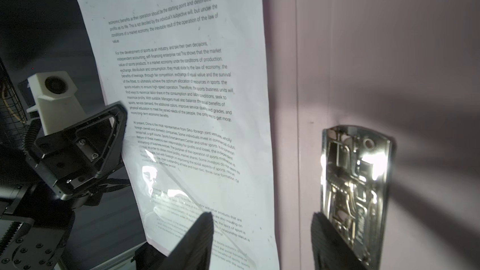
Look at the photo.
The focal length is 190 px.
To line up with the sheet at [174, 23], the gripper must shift left.
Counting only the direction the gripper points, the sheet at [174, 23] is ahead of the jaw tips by 10.6 centimeters.
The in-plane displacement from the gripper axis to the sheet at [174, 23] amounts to 6.9 centimeters left and 7.9 centimeters up.
